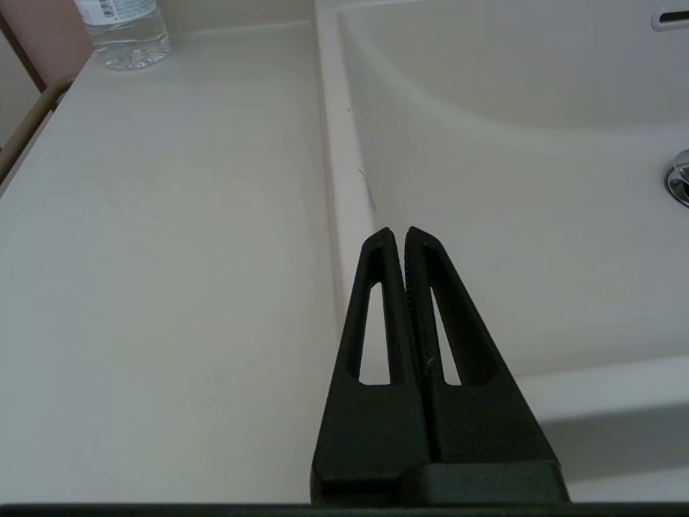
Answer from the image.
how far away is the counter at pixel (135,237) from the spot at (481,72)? 12.1 in
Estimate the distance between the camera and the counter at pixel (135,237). 13.5 in
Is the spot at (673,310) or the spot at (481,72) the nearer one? the spot at (673,310)
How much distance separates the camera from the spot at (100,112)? 17.4 in
